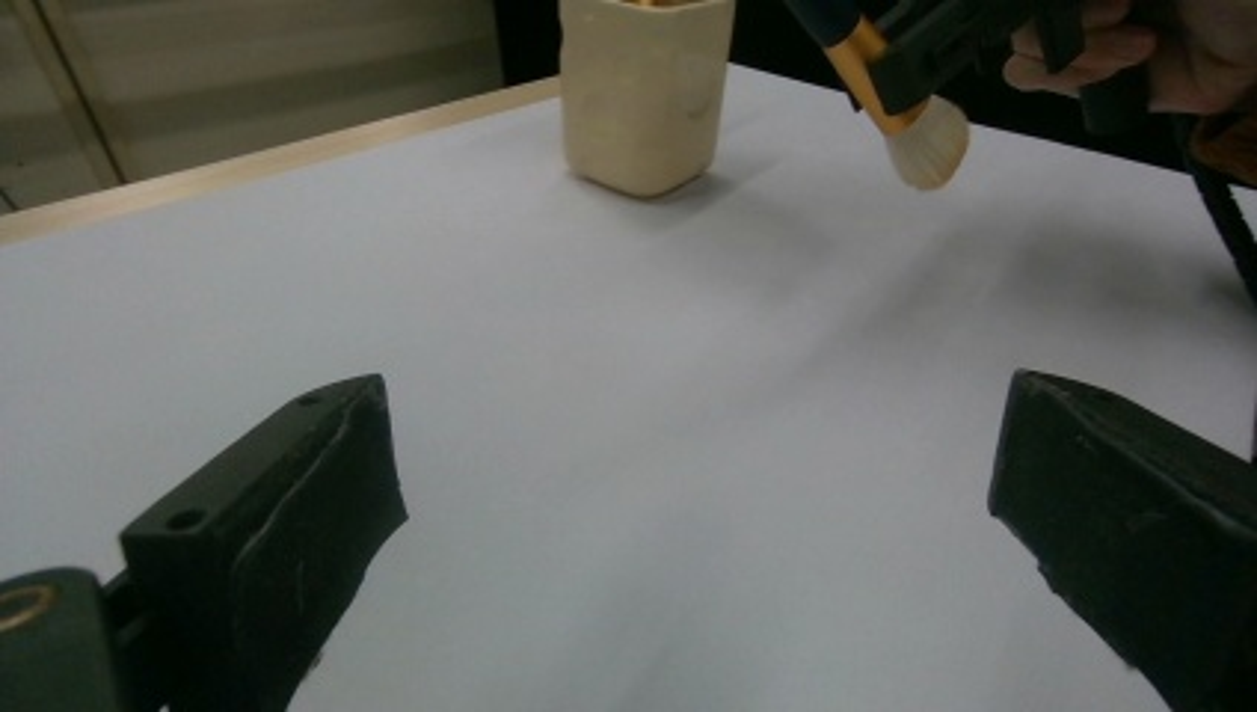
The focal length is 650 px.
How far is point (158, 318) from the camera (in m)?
0.286
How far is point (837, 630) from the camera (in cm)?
18.6
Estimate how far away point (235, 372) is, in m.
0.261
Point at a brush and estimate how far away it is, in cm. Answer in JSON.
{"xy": [926, 132], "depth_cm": 24.3}
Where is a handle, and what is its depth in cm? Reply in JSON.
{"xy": [1116, 96], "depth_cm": 28.0}
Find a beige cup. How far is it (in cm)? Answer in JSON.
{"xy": [644, 57], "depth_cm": 34.3}
